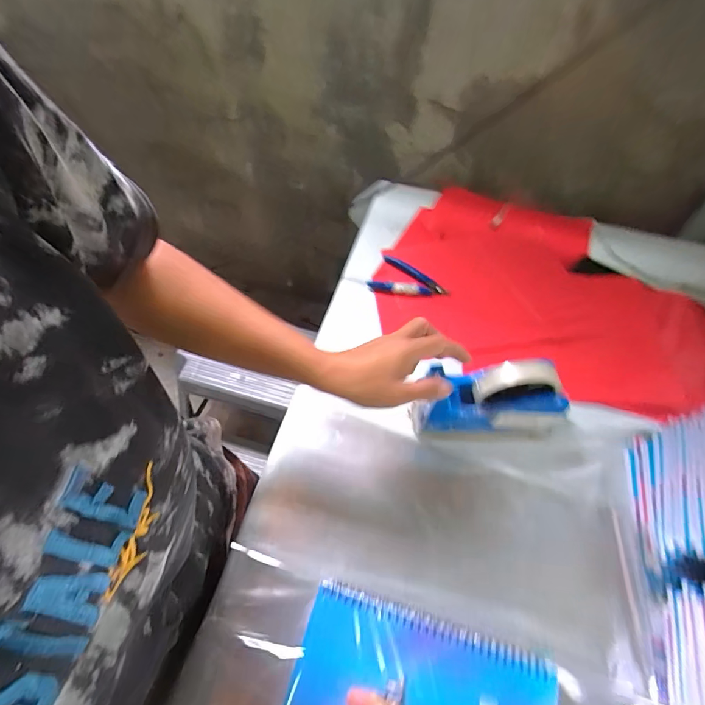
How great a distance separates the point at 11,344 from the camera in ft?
0.460

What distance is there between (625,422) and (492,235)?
0.343 meters

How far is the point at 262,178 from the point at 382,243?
533 millimetres

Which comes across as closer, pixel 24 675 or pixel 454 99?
pixel 24 675

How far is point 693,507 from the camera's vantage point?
15.16 inches

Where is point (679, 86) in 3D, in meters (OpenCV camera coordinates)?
(0.498, -0.405, 0.591)

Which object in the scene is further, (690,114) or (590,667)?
(690,114)

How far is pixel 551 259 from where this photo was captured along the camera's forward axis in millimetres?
628

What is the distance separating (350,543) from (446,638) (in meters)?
0.122

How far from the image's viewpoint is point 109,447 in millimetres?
178

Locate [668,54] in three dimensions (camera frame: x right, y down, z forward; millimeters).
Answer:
(437, -413, 538)

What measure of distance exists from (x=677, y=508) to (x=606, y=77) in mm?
579

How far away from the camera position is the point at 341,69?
67.4cm

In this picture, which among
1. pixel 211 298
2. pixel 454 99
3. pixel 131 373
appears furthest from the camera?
pixel 454 99

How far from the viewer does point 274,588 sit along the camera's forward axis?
1.223 ft

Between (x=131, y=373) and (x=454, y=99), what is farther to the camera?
(x=454, y=99)

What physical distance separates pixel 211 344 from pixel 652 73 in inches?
28.41

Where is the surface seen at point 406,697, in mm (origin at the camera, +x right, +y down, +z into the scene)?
(41, 260, 292)

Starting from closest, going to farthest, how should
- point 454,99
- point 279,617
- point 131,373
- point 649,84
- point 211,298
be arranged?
point 131,373, point 211,298, point 279,617, point 649,84, point 454,99

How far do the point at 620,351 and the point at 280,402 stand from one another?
696 mm

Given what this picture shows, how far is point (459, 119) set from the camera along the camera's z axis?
0.702 m

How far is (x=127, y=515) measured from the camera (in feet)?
0.610

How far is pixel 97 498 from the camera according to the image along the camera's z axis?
17.2 cm
